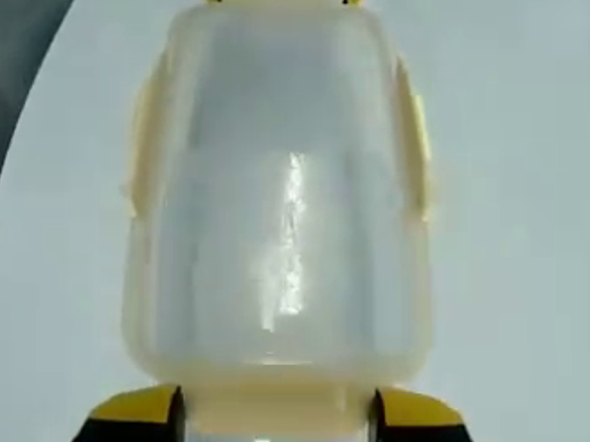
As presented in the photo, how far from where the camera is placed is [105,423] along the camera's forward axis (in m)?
0.077

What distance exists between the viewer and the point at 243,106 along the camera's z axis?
0.201 meters

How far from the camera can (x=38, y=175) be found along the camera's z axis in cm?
22.8

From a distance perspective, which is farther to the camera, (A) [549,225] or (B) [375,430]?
(A) [549,225]

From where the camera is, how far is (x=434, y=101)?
0.279m

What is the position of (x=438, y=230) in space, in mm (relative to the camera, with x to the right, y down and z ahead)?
(96, 7, 243)

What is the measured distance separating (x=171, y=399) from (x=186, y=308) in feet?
0.244

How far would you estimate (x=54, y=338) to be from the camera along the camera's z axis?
7.66 inches

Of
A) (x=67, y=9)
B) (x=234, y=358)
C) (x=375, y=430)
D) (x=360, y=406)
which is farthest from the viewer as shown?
(x=67, y=9)

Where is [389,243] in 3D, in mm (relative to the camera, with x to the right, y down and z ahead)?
(47, 11, 185)

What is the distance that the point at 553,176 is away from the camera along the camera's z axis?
10.65 inches

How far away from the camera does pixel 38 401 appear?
17.9 centimetres

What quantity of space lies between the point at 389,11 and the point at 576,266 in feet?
0.925

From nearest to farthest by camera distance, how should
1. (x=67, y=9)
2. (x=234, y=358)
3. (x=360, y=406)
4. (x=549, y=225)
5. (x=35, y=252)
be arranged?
(x=360, y=406) → (x=234, y=358) → (x=35, y=252) → (x=549, y=225) → (x=67, y=9)

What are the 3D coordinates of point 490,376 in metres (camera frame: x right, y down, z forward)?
(0.131, 0.104, 0.214)

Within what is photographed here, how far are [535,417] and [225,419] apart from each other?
8.97 inches

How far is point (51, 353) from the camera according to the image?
7.53 inches

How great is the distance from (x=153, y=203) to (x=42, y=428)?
0.167 meters

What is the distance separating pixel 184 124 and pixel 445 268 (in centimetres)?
18.4

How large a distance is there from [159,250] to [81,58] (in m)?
0.213

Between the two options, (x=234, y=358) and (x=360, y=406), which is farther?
(x=234, y=358)

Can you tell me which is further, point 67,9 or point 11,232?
point 67,9

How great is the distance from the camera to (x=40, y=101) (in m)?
0.248
